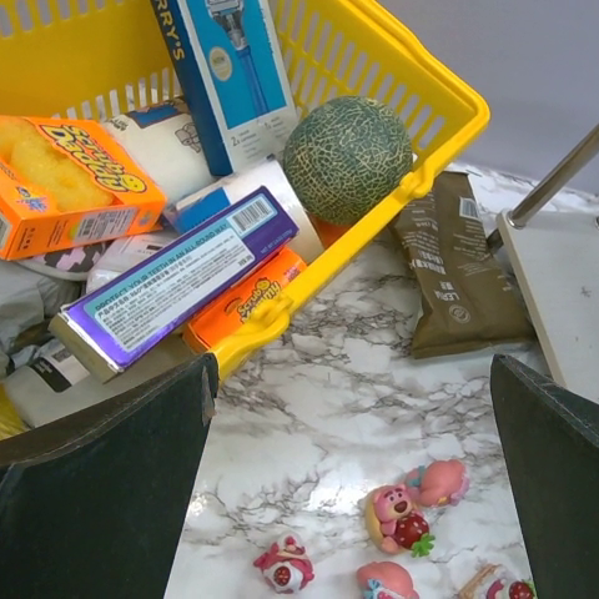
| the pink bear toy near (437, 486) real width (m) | 0.04 |
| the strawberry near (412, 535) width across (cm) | 4 |
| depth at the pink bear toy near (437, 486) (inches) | 18 |
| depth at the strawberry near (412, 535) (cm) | 43 |
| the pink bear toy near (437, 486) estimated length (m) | 0.06 |
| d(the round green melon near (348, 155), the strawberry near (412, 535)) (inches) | 13 |
